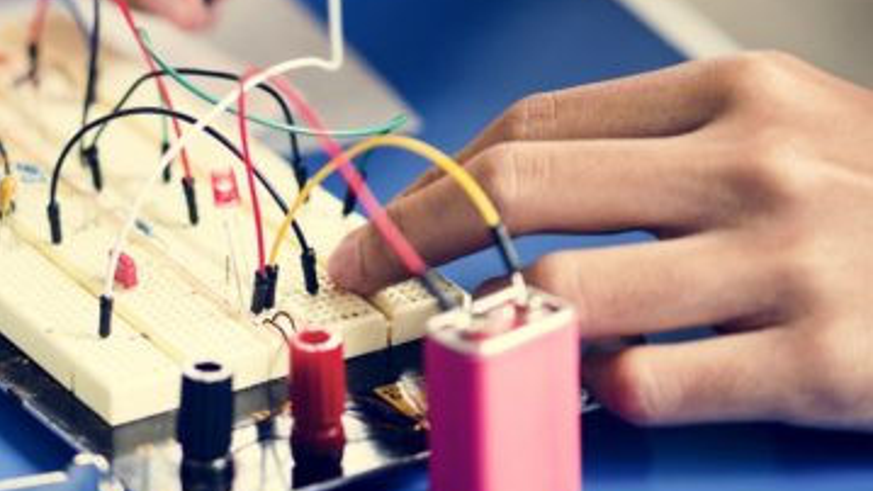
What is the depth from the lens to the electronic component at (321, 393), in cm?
70.9
